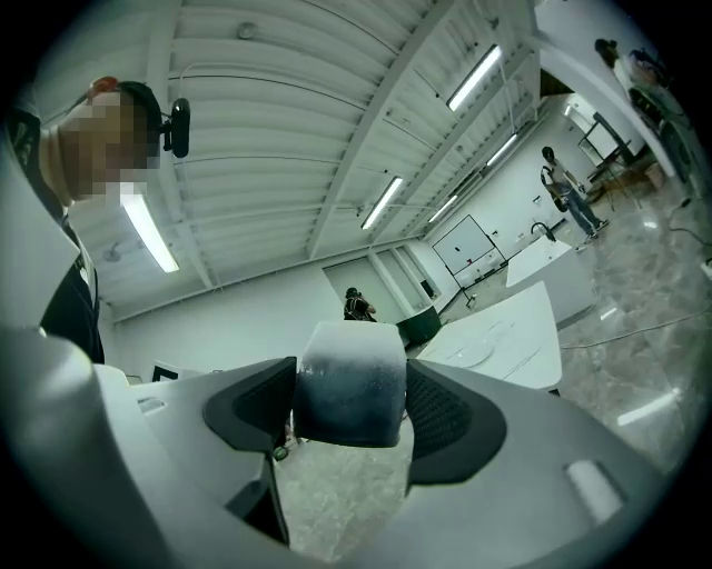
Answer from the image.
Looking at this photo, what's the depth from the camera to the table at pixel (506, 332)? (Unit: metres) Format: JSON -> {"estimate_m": 0.52}
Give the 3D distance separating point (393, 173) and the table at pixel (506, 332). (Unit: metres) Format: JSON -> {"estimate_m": 3.06}
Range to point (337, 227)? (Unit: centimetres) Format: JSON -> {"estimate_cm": 334}
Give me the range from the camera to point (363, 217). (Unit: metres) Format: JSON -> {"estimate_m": 3.52}
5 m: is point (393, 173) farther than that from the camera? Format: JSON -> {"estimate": false}
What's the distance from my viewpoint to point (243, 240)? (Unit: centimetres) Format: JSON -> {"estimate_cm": 223}
